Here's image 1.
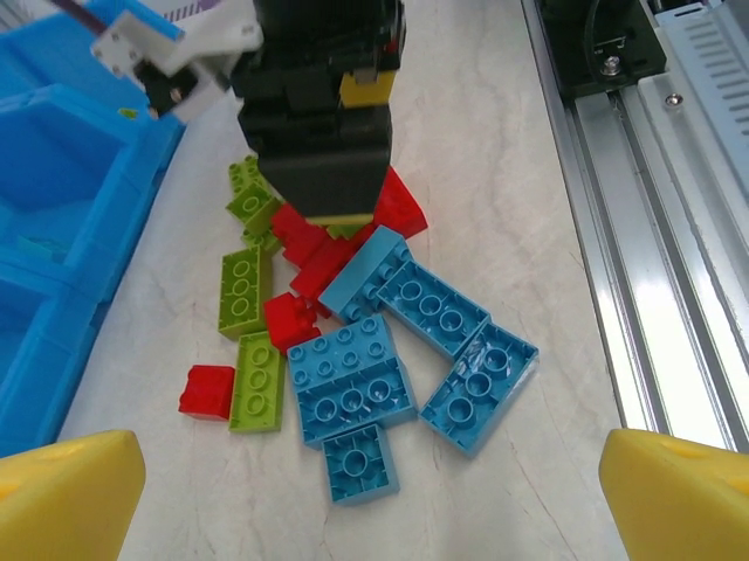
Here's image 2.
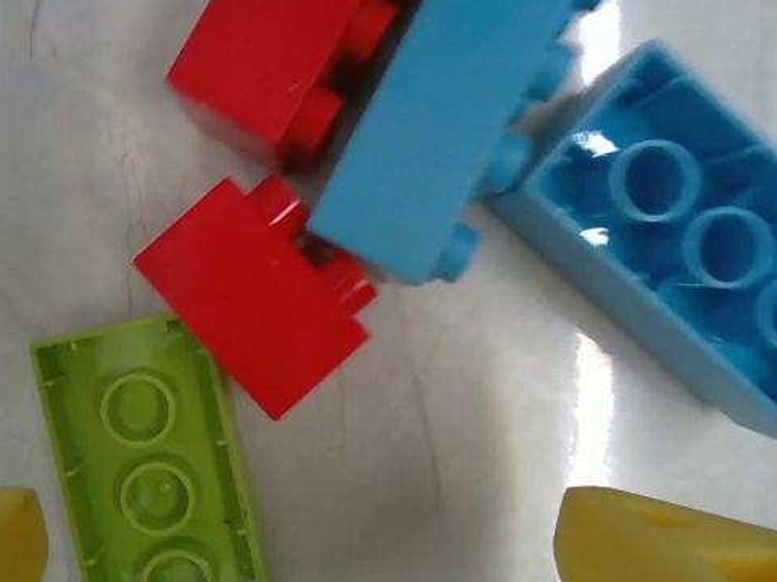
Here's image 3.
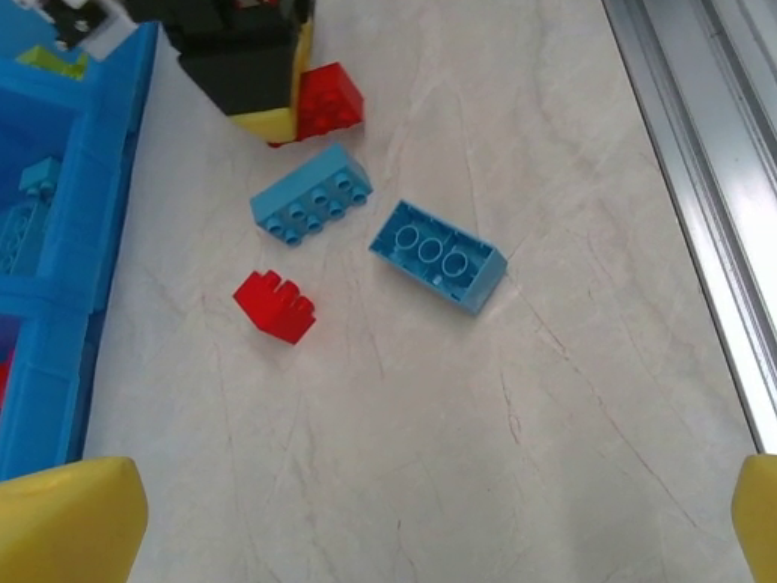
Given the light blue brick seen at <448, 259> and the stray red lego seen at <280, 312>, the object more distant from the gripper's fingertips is the stray red lego.
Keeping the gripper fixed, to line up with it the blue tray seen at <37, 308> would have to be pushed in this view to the right.
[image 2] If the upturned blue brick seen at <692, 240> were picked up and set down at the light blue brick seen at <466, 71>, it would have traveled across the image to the left.
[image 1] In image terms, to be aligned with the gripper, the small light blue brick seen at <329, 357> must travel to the right.
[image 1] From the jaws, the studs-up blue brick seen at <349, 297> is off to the left as seen in the photo.
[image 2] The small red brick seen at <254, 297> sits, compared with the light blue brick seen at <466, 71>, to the left in the photo.
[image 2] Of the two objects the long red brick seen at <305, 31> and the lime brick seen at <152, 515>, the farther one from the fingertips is the long red brick.
